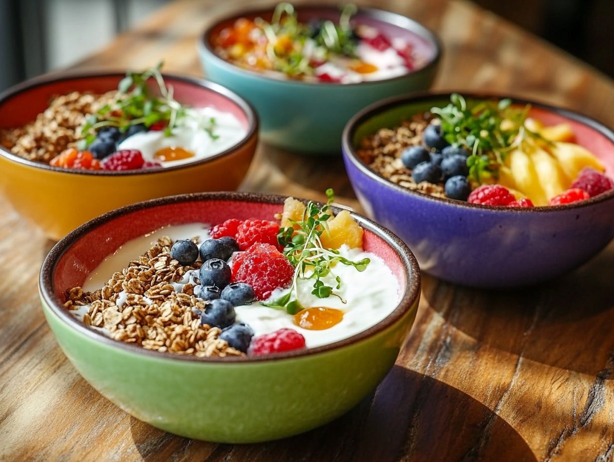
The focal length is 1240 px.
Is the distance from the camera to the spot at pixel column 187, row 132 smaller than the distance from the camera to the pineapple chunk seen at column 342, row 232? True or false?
false
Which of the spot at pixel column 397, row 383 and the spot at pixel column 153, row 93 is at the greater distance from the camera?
spot at pixel column 153, row 93
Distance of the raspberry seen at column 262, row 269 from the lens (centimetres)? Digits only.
50.2
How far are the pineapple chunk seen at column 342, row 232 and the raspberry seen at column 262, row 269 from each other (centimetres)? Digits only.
4.3
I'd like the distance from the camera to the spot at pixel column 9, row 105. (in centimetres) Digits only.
64.9
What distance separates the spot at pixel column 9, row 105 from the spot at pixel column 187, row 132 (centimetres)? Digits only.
9.6
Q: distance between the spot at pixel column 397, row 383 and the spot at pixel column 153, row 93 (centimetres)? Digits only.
25.4
